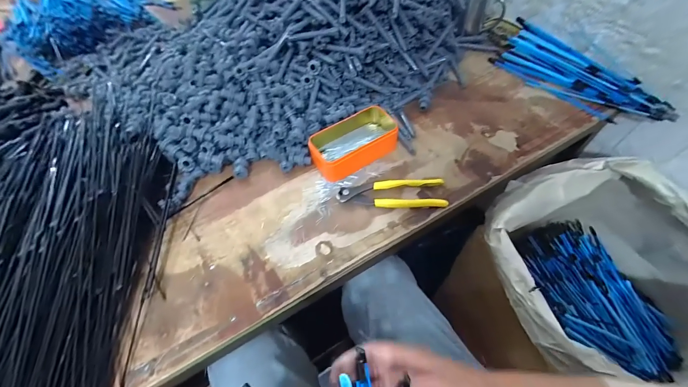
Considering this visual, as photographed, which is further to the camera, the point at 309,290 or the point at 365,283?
the point at 365,283

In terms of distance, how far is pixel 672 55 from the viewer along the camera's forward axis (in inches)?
18.38

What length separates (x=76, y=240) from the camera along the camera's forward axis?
0.388 metres

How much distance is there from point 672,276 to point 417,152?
57.2 cm

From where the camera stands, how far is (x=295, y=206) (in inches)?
18.24

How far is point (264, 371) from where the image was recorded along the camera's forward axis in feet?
1.319

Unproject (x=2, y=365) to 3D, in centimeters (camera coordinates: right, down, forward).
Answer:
(-38.0, 19.1, 32.3)

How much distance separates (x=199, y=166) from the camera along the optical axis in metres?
0.495

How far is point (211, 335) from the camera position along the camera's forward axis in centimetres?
36.7

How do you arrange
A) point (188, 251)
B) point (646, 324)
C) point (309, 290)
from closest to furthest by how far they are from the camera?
1. point (309, 290)
2. point (188, 251)
3. point (646, 324)

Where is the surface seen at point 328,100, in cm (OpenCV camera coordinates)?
(-3.0, -17.6, 55.1)

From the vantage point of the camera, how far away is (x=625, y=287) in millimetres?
600

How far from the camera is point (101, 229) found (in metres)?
0.397

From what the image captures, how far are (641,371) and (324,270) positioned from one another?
60.0cm

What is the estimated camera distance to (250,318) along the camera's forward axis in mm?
373

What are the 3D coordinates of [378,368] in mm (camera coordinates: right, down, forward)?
(34, 176, 292)

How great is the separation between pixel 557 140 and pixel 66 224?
756 millimetres

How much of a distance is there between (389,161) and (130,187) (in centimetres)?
40.4

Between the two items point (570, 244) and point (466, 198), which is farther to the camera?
point (570, 244)

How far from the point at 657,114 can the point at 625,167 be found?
95 millimetres

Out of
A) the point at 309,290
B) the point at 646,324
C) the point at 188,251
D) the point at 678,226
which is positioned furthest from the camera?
the point at 646,324

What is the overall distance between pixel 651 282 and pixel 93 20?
1.427m

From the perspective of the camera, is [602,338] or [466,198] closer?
[466,198]
